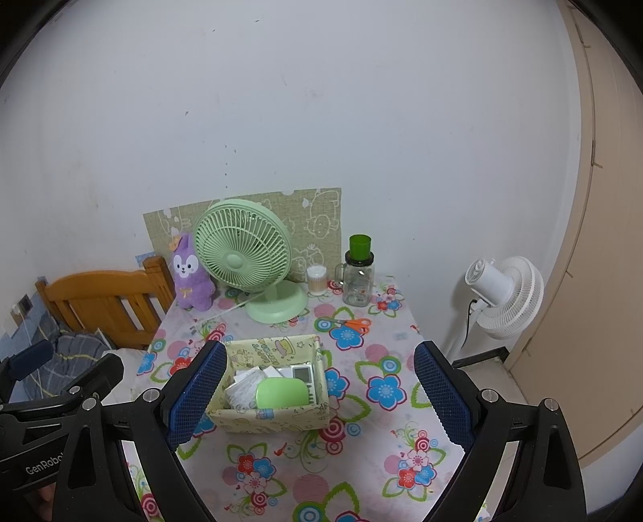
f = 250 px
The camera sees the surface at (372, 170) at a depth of 23.7 inches.
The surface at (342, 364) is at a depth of 19.7 inches.
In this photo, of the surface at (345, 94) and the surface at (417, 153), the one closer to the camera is the surface at (345, 94).
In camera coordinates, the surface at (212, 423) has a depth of 15.0 inches.
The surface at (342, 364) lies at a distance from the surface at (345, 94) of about 24.9 inches.
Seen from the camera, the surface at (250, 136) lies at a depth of 20.8 inches.
